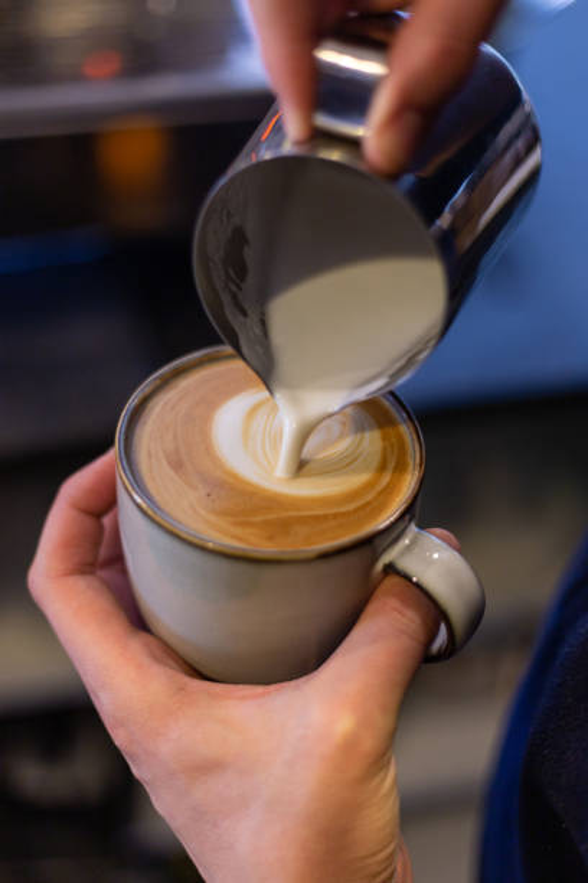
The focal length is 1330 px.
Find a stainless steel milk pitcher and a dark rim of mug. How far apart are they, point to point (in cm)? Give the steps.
Stainless steel milk pitcher: at (366, 208), depth ~ 36.1 cm
Dark rim of mug: at (221, 546), depth ~ 38.3 cm
Offset in the image plane ~ 10.1 cm
Depth offset = 38.3 - 36.1 = 2.2 cm
Straight-line distance = sqrt(offset in the image plane**2 + depth offset**2) = sqrt(10.1**2 + 2.2**2) = 10.3 cm
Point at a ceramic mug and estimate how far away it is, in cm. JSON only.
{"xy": [277, 585], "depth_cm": 38.7}
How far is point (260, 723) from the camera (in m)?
0.386
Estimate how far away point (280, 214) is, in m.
0.376
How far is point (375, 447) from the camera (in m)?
0.443
